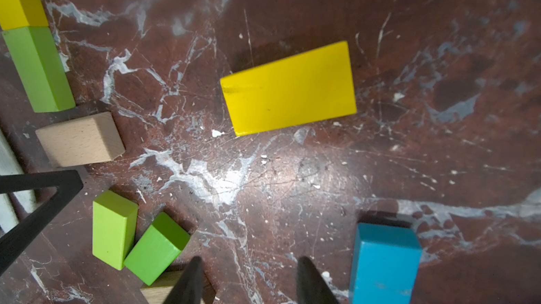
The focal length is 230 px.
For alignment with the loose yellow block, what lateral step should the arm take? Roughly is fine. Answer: right by 2 centimetres
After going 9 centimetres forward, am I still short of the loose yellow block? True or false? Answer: false
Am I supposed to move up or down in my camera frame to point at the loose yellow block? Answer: up
